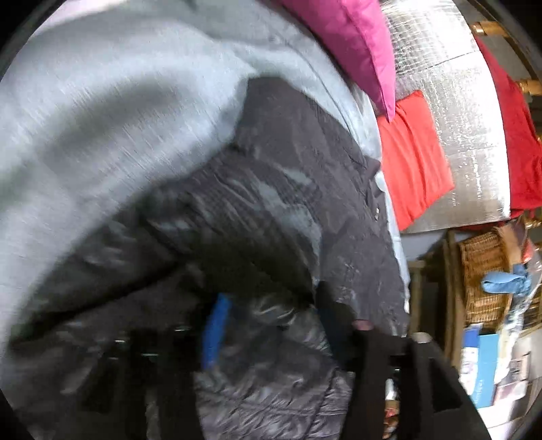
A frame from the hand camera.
<question>Looking at this photo, is point <362, 83> or point <424, 268> farther from where the picture was taken?</question>
<answer>Point <424, 268>.</answer>
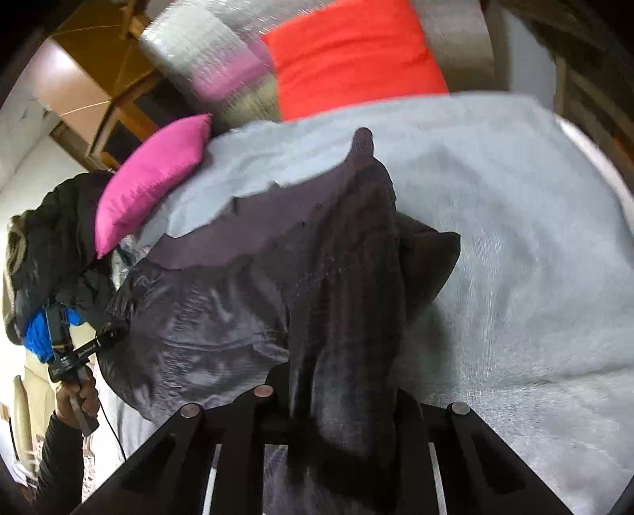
<question>Looking at this photo, is point <385, 458> or point <193, 136> farther from where the picture was taken?</question>
<answer>Point <193, 136>.</answer>
